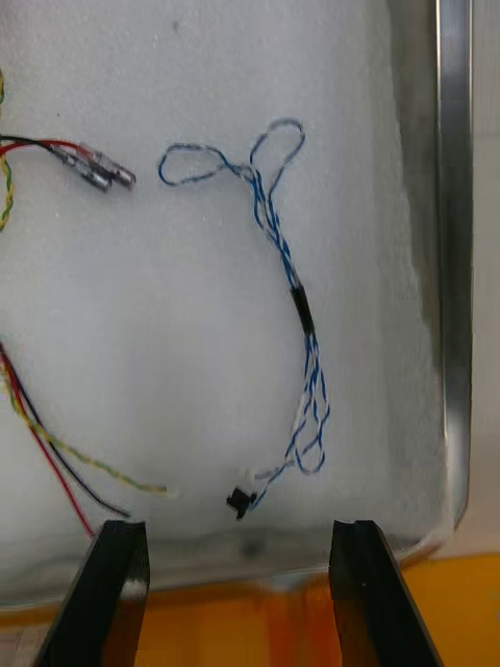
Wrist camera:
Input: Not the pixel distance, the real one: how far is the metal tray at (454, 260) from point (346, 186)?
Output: about 1.9 inches
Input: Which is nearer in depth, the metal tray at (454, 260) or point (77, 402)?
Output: the metal tray at (454, 260)
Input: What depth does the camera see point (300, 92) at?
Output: about 5.8 inches
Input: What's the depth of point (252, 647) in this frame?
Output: about 7.2 inches
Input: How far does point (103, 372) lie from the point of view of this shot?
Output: about 6.8 inches
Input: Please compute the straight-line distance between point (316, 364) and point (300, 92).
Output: about 4.1 inches
